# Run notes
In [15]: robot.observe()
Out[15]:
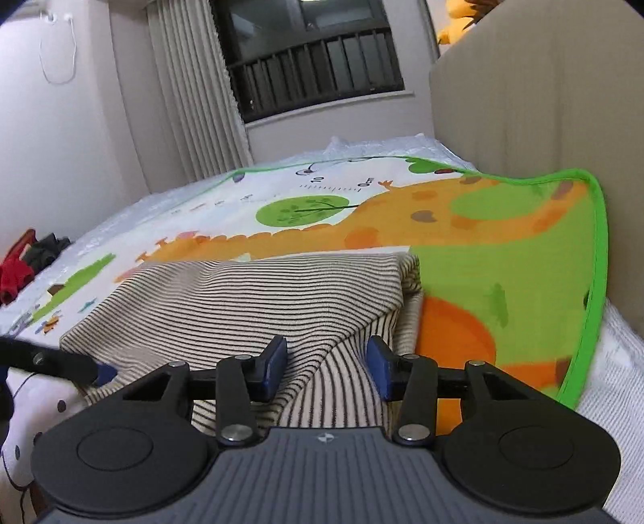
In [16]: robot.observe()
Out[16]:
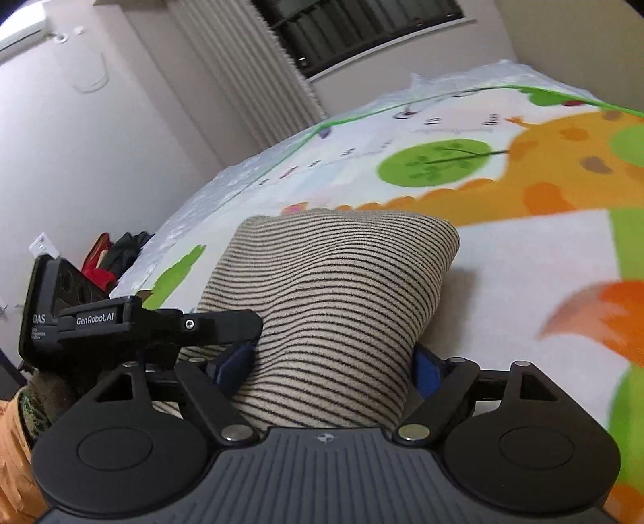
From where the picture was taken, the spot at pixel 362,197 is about 0.371 metres away.
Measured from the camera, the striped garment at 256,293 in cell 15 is 0.189 metres away.
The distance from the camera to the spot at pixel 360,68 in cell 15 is 1.865 metres.
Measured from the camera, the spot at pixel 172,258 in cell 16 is 0.671 metres away.
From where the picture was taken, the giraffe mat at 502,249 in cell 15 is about 0.244 metres away.
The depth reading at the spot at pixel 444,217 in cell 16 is 0.258 metres.
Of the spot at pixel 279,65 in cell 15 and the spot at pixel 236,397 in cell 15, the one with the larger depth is the spot at pixel 279,65 in cell 15.
